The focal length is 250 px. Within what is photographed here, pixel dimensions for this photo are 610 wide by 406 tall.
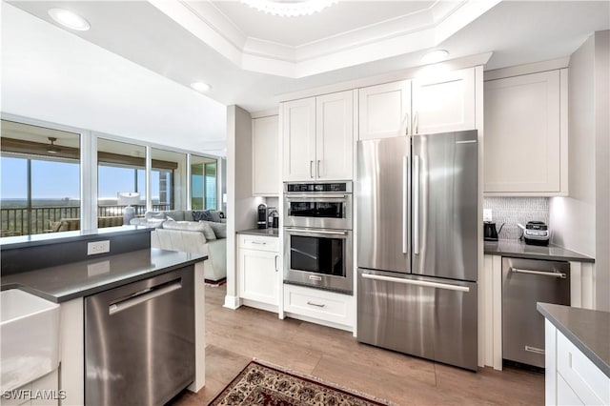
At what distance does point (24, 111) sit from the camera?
13.3ft

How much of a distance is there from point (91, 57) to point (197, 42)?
5.08ft

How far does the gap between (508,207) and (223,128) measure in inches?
188

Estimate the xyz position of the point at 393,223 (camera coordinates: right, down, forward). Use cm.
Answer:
(76, 18, 214)

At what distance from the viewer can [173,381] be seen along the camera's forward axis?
5.10 ft

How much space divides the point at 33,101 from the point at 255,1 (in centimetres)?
419

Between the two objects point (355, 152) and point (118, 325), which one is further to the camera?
point (355, 152)

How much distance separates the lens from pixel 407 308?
6.91 feet

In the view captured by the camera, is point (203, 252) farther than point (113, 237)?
Yes

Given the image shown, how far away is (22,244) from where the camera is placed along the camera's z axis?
129 centimetres

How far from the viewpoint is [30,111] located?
157 inches

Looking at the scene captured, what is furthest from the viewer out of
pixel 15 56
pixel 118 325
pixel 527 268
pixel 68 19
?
pixel 15 56

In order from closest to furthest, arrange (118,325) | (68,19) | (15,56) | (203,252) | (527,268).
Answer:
(118,325) < (68,19) < (527,268) < (15,56) < (203,252)

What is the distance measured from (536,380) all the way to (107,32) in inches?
153

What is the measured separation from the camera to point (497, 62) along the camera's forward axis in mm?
2061

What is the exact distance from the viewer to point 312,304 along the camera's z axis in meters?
2.61

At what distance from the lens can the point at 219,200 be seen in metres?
8.40

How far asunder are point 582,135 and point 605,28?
0.69m

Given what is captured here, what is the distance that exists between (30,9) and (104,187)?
490 centimetres

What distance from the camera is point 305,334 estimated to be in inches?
97.3

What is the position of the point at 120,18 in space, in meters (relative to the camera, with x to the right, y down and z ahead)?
(-1.14, -1.14, 1.53)

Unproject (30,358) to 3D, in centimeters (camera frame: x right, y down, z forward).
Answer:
(-103, 59, 94)

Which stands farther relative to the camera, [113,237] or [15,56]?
[15,56]
